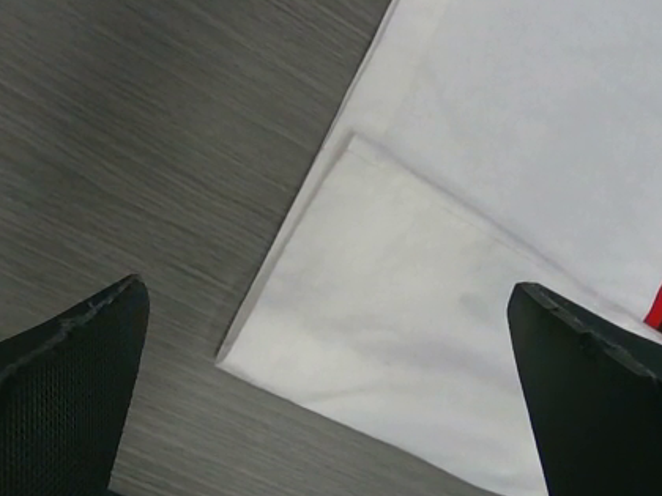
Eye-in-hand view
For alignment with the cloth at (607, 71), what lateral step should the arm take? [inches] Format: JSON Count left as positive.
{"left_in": -6}
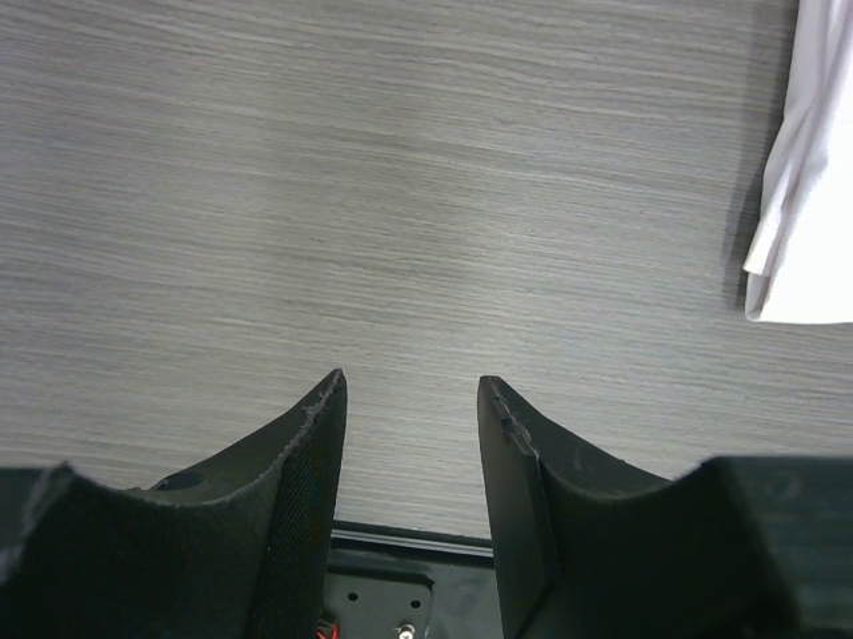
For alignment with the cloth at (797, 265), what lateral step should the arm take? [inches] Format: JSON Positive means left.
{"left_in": -8}
